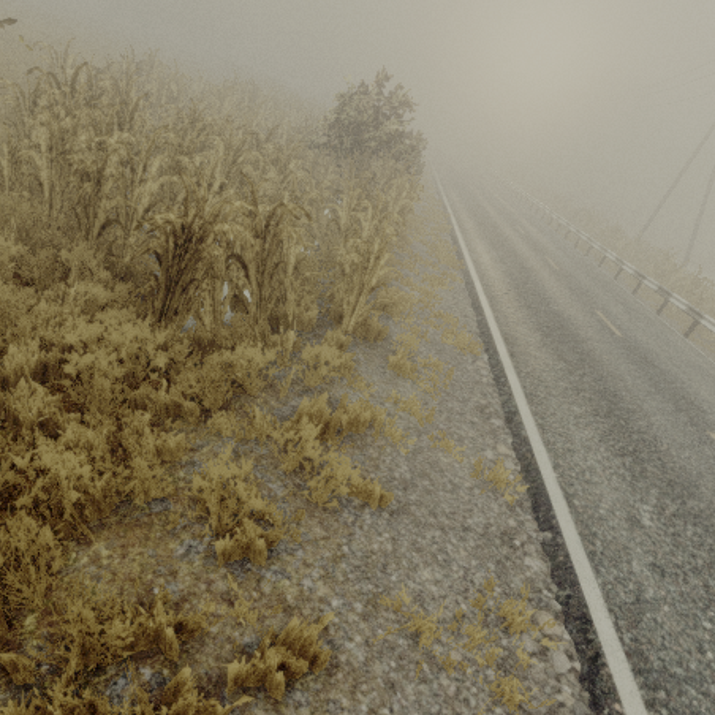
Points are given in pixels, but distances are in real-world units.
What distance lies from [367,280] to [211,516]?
14.3ft

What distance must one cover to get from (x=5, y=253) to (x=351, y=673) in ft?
16.8

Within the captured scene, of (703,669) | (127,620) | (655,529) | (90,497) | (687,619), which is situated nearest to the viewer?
(127,620)

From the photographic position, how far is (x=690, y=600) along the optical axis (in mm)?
4589

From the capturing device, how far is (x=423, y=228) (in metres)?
16.2

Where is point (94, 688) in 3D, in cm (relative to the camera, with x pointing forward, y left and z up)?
(257, 136, -171)

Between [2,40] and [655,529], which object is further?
[2,40]

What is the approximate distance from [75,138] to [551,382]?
25.0ft

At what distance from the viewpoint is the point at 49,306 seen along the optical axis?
5.21 m

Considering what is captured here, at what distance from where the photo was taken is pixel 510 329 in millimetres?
9845

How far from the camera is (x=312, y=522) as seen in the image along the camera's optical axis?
13.3 ft

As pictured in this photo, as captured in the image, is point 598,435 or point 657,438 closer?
point 598,435

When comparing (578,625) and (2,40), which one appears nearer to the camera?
(578,625)

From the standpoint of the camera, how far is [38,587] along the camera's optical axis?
112 inches

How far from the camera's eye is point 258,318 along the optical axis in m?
6.31

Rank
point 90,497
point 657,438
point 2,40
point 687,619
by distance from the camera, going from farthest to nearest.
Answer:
point 2,40 → point 657,438 → point 687,619 → point 90,497

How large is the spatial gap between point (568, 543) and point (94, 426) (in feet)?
14.4

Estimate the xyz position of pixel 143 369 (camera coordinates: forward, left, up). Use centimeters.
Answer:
(501, 214, -12)

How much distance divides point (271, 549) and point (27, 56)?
2014 cm

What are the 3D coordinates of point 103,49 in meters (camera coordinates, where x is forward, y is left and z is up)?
(25.18, 12.73, 15.39)
